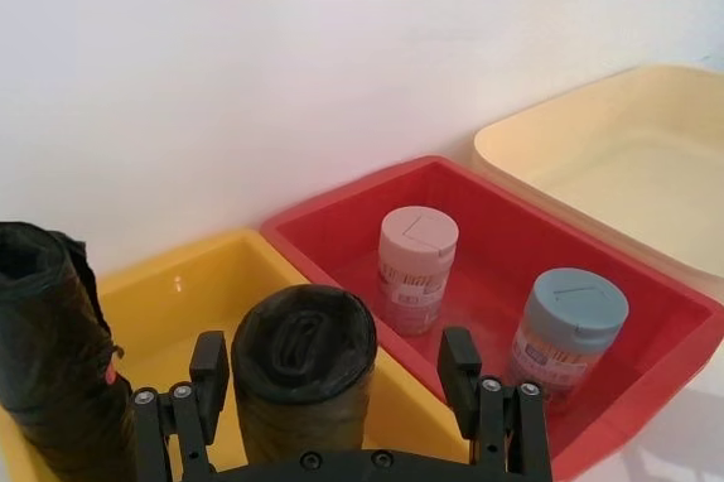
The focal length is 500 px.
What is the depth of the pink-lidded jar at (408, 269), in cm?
32.4
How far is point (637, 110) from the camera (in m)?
0.56
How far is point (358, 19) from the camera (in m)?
0.33
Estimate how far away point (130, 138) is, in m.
0.28
